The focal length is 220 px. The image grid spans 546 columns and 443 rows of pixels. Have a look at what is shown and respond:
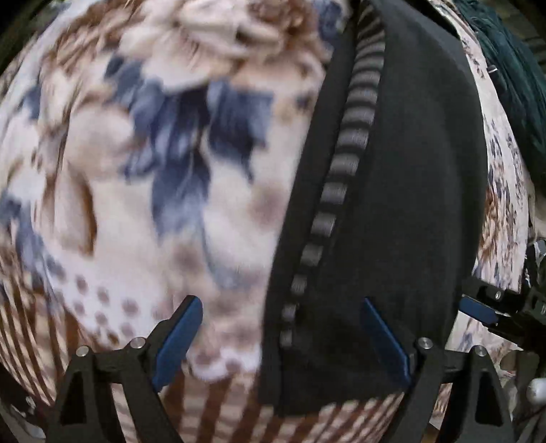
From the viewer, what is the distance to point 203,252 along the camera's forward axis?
4.08 inches

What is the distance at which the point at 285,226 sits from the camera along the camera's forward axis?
119 mm

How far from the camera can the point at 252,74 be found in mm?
110

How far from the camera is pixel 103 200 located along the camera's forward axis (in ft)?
0.287

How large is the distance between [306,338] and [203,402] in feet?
0.268

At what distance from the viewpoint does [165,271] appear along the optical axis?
98mm

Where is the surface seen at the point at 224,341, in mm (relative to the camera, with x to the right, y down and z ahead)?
(-27, 65, 106)

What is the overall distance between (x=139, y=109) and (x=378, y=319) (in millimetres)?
157

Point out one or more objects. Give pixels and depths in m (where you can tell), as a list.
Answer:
- black garment [414, 193]: 0.134 m
- floral fleece blanket [142, 193]: 0.094 m
- dark green garment [529, 100]
- grey-and-black striped band [354, 136]

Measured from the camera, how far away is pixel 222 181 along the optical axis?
0.107m

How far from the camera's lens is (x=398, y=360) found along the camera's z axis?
0.059 meters

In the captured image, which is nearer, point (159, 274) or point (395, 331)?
point (395, 331)

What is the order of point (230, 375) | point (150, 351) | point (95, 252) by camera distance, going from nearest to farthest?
point (150, 351) < point (95, 252) < point (230, 375)

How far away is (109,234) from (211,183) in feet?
0.196

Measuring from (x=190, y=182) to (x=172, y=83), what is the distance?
0.197 ft

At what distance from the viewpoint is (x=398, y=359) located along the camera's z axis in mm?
59

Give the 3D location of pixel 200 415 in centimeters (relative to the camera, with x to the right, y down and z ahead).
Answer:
(-5.1, 12.9, 9.9)

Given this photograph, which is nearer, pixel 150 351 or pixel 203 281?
pixel 150 351
